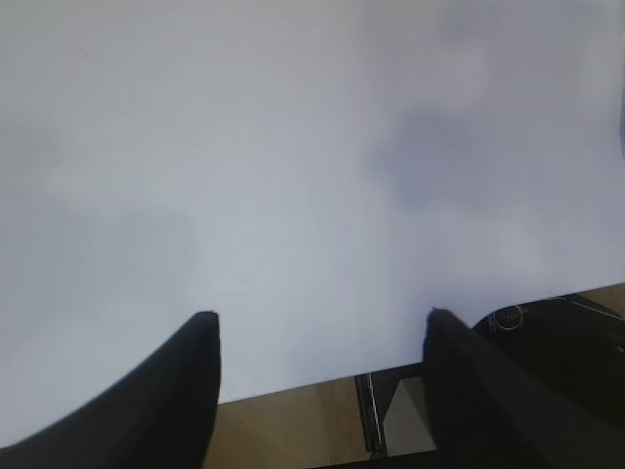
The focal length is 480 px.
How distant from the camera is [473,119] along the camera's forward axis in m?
0.34

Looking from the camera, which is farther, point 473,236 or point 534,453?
point 473,236

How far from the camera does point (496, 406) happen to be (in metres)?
0.08

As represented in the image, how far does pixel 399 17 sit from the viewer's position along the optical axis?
0.35m

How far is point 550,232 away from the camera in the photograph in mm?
335

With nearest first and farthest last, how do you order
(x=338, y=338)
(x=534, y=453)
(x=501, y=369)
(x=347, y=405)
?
(x=534, y=453), (x=501, y=369), (x=338, y=338), (x=347, y=405)

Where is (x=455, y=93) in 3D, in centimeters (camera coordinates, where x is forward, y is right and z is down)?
(34.6, 10.3, -8.9)

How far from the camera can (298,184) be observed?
0.34 metres

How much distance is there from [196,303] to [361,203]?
137 millimetres

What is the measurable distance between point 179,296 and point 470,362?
0.925 ft

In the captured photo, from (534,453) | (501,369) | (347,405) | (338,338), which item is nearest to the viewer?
(534,453)

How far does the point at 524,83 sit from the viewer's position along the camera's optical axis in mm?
345

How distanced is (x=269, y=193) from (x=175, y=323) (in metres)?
0.11

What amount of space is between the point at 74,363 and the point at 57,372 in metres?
0.01

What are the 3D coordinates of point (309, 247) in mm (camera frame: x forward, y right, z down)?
(341, -2, 21)

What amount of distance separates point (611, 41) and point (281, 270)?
0.938ft

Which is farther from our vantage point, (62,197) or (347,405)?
(347,405)

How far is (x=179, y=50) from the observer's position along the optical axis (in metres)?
0.36

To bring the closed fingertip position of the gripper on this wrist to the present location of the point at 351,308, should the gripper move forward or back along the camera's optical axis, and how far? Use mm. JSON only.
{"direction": "forward", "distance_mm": 215}

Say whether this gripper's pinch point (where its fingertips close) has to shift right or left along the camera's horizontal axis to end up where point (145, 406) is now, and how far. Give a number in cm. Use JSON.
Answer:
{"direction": "left", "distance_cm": 2.9}

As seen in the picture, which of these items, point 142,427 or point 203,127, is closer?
point 142,427

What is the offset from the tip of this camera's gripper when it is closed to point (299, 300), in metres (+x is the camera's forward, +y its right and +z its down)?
(0.217, -0.011, 0.026)

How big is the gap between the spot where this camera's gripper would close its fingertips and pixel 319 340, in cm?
22.1

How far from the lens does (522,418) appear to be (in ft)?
0.24

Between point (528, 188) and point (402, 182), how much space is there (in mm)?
87

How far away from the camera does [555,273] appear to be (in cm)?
33.2

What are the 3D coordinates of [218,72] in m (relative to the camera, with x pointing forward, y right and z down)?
(0.355, -0.069, -0.107)
